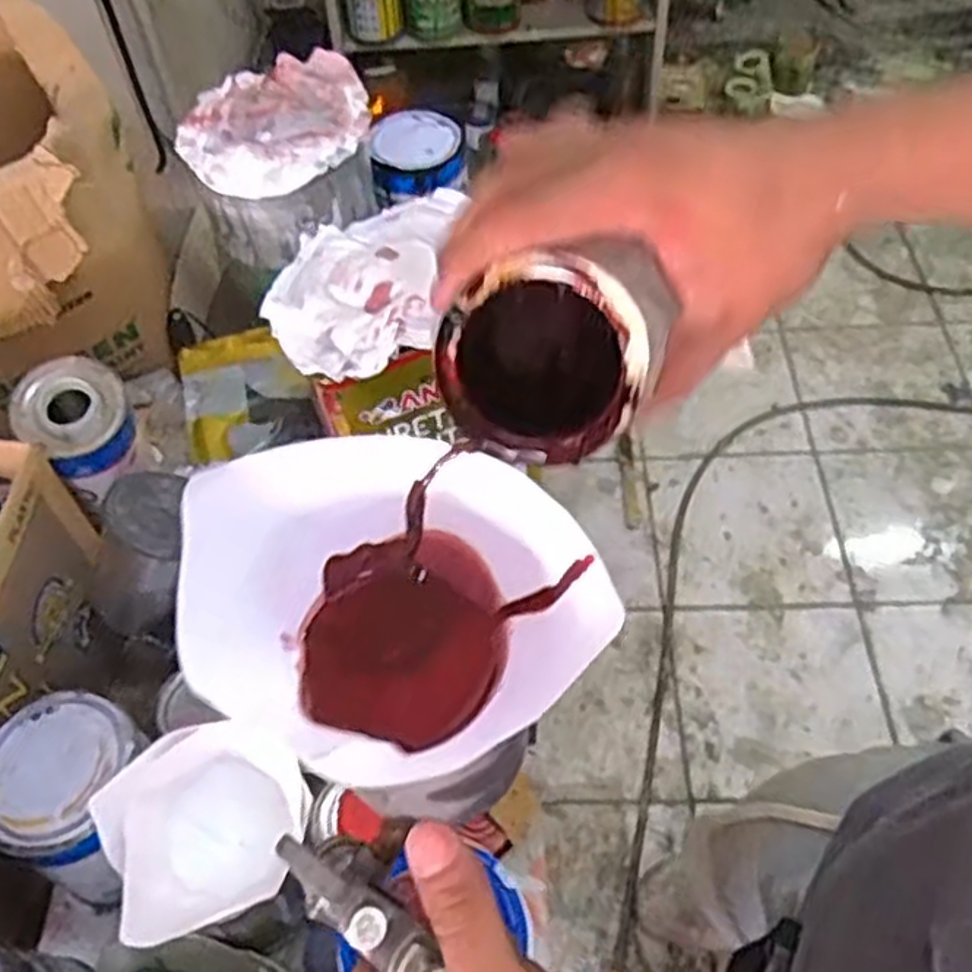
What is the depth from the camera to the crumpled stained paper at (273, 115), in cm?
85.4
